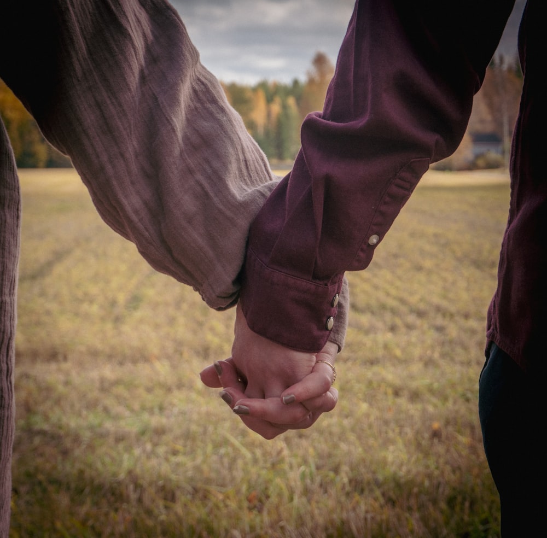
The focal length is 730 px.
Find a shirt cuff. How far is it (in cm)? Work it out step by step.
Location: (290, 306)
Edges: (242, 280), (342, 338)
Size in pixels = √((342 − 242)² + (338 − 280)²) = 116 px
True size ≈ 9.5 cm
Distance = focal length × true size ÷ size in pixels = 730 × 9.5 ÷ 116 = 59.8 cm
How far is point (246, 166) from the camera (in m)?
0.665
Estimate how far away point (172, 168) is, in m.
0.618
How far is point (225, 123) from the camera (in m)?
0.651
